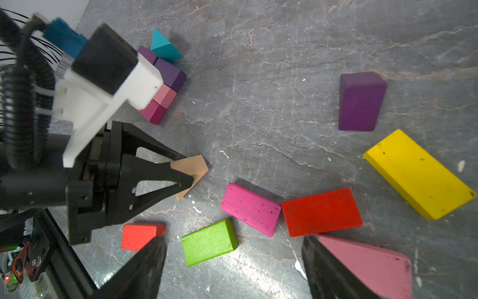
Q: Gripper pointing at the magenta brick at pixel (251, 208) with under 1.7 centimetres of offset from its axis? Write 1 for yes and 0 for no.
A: 0
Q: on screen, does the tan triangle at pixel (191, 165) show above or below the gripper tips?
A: Above.
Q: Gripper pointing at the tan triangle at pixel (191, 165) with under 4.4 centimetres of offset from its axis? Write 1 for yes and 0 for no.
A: 0
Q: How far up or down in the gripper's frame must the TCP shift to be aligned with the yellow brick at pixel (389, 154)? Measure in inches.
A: 0.9 inches up.
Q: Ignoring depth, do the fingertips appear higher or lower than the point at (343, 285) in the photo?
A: Higher.
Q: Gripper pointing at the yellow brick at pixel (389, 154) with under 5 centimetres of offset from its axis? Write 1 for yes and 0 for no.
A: 0
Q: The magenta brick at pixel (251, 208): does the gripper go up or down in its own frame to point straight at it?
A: Down.
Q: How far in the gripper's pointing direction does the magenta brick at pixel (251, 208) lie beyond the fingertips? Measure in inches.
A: About 2.5 inches.
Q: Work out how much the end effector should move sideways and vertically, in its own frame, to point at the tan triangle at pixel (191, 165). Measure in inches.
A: 2.1 inches left, 0.8 inches down.
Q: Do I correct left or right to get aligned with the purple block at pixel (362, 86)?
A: Right.
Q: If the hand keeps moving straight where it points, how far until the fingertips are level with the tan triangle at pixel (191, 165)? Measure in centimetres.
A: About 11.3 centimetres.
